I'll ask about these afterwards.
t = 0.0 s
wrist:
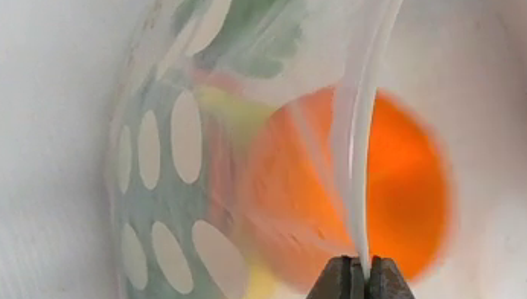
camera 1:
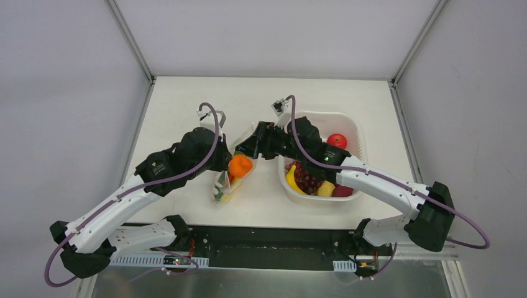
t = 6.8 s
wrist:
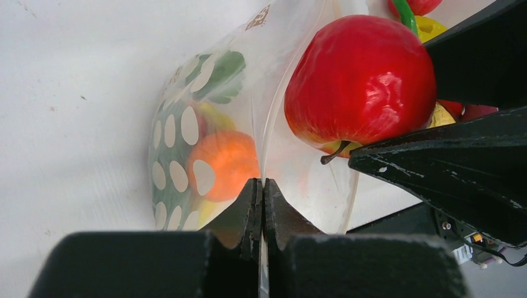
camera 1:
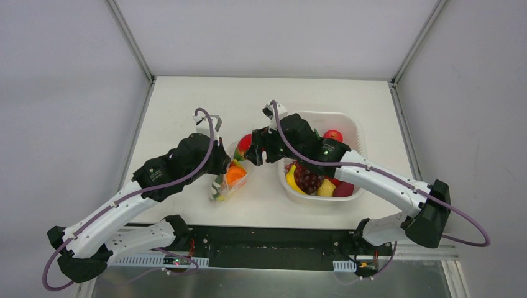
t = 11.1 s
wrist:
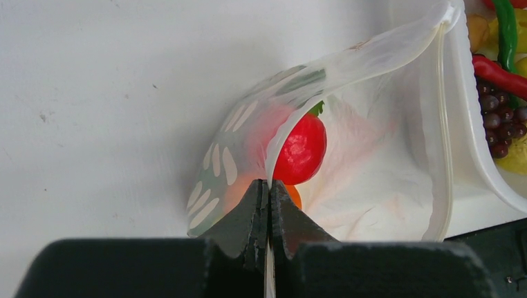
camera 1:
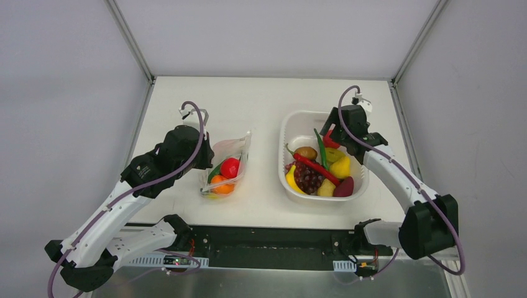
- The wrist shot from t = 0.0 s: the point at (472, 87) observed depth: 37.0 centimetres
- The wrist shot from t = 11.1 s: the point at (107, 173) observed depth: 37.2 centimetres
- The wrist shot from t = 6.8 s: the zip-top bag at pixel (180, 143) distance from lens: 22.9 centimetres
